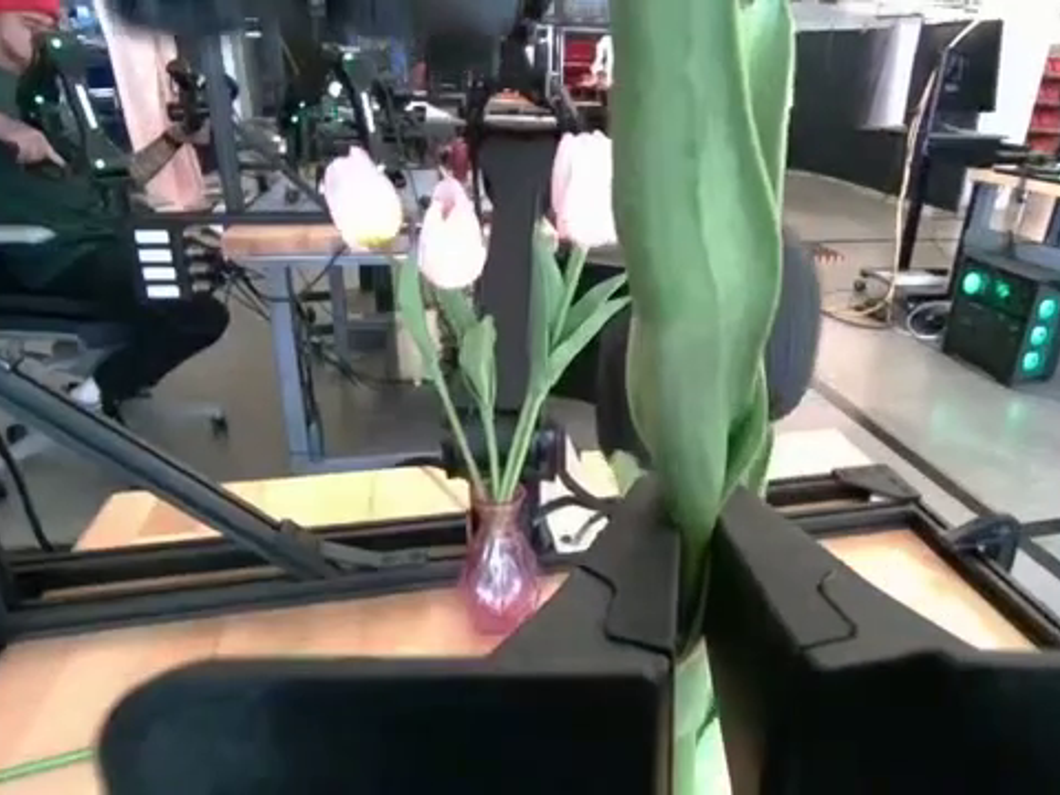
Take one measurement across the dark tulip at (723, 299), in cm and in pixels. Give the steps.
Physical size: about 1.8 cm
Edges: (632, 299), (778, 299)
Size in the image = 778 - 632 = 146 px
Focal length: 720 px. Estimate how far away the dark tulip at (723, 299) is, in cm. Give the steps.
Distance from the camera = focal length * physical size / size in the image = 720 * 1.8 / 146 = 8.9 cm
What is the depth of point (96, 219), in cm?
179.1
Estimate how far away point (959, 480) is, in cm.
240.4
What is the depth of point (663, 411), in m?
0.092
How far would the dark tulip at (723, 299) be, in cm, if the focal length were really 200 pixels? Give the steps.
Distance from the camera = focal length * physical size / size in the image = 200 * 1.8 / 146 = 2.5 cm
